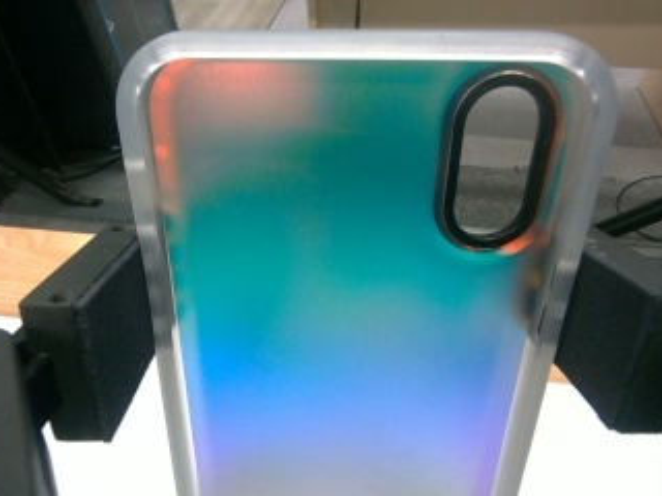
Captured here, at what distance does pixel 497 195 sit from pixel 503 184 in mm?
53

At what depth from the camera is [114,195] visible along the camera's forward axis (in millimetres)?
1402

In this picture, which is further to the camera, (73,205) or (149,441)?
(73,205)

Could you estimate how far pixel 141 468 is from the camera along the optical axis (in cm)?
23.6

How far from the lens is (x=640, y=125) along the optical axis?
1676mm

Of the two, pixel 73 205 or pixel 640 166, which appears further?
pixel 640 166

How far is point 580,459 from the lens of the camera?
23.5cm

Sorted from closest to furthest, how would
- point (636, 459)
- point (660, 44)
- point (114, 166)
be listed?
point (636, 459), point (660, 44), point (114, 166)

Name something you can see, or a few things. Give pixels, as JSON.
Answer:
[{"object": "phone case", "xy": [358, 280]}]

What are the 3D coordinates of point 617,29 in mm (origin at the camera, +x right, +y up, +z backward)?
(770, 588, -1242)

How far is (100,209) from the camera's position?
1.361 metres

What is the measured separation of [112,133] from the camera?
56.59 inches

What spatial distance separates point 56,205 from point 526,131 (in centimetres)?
159.5

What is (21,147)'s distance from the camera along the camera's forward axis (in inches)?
50.87

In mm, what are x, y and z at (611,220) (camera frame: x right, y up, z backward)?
(722, 72, -1190)

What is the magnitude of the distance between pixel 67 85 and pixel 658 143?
6.346ft

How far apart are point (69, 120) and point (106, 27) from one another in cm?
33.1

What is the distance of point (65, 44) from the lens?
1.163 meters
